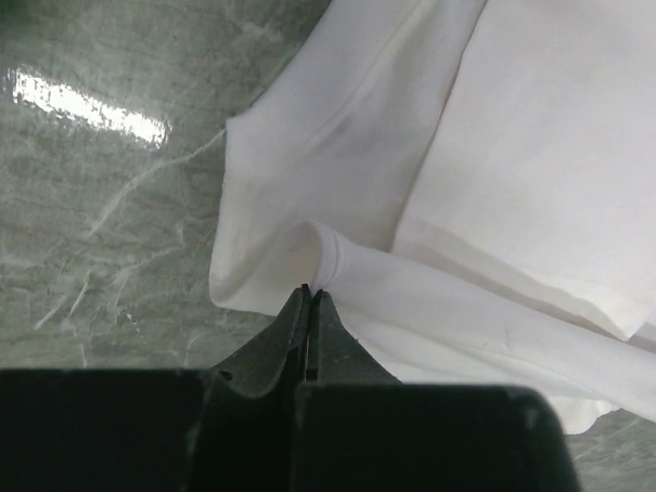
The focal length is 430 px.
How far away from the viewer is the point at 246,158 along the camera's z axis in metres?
0.161

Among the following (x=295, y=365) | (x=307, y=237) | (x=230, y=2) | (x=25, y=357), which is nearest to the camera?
(x=295, y=365)

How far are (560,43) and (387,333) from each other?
0.454 ft

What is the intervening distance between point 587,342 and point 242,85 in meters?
0.226

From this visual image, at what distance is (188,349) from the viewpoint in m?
0.212

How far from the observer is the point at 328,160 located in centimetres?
17.0

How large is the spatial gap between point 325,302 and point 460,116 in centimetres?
9.8

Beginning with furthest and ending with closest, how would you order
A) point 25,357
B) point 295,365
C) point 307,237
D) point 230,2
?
point 25,357
point 307,237
point 230,2
point 295,365

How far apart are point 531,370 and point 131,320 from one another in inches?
8.11

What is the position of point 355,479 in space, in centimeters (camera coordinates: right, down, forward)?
(0.2, 1.6, 2.9)

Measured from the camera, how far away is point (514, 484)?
0.094ft

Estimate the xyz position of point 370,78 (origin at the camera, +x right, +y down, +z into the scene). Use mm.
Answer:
(16, -62, 156)

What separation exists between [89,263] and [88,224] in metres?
0.019

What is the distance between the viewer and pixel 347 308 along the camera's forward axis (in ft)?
0.597

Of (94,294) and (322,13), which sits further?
(94,294)

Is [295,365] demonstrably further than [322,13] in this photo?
No

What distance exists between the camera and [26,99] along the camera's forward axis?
0.455 feet

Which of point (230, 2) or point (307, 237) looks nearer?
point (230, 2)

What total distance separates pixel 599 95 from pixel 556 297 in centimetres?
10.8

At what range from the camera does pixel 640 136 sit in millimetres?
192

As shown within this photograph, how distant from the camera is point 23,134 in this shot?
0.474 ft

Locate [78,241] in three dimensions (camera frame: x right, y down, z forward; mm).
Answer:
(-100, -2, 169)

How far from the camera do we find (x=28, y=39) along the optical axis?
130 mm
